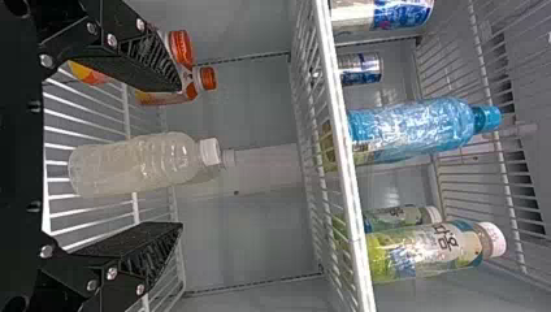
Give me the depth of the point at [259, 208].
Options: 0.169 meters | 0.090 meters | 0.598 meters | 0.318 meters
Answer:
0.598 meters
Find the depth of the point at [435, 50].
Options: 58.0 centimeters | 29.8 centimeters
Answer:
58.0 centimeters
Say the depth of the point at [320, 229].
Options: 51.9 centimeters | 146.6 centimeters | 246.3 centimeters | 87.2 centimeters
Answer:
51.9 centimeters
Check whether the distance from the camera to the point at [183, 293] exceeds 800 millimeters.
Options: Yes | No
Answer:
No
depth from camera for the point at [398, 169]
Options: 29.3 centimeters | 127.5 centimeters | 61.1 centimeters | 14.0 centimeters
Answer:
61.1 centimeters
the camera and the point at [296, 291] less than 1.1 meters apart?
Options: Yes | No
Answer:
Yes
